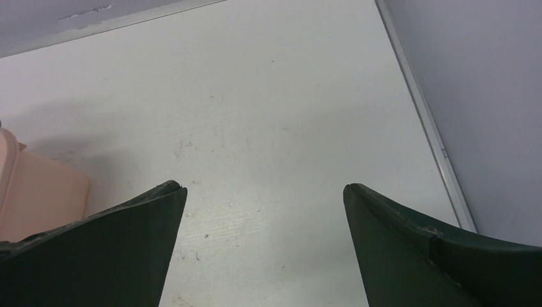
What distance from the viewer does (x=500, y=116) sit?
0.959ft

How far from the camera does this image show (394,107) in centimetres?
38.0

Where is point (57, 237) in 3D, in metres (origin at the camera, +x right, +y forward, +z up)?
(-0.054, 0.070, -0.022)

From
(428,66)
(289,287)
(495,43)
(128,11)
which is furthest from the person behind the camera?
(128,11)

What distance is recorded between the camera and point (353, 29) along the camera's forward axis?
416 millimetres

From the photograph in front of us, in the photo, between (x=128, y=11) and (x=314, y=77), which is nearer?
(x=314, y=77)

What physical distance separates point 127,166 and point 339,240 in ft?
1.018

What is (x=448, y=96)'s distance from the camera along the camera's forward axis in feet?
1.213

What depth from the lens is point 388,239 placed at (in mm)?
98

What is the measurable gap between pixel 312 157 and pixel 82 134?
1.144 ft

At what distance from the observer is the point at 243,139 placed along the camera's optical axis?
39.0cm

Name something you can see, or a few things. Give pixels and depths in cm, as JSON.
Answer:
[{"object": "metal edge strip", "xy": [425, 121], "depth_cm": 37.4}, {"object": "bin", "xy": [32, 192], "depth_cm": 29.2}]

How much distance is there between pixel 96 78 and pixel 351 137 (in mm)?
406

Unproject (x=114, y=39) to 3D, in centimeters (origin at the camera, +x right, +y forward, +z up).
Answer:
(-25.7, 45.7, 18.9)

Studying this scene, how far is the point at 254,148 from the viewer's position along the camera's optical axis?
1.265 feet

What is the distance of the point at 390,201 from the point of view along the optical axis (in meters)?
0.113

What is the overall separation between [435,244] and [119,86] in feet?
1.560

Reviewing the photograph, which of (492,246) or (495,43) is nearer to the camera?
(492,246)
